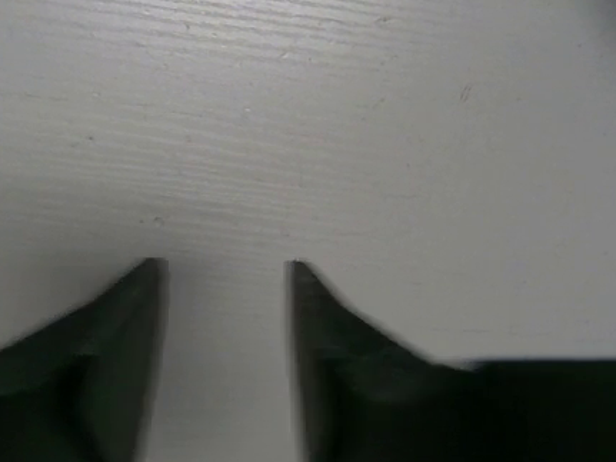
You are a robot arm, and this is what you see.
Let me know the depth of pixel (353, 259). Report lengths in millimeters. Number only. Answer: 256
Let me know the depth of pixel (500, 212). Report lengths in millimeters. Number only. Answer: 270
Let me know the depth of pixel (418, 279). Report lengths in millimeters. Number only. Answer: 267
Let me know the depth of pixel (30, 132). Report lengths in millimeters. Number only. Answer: 205
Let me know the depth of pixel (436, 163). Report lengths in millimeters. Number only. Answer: 255
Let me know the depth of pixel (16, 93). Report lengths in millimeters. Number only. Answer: 200
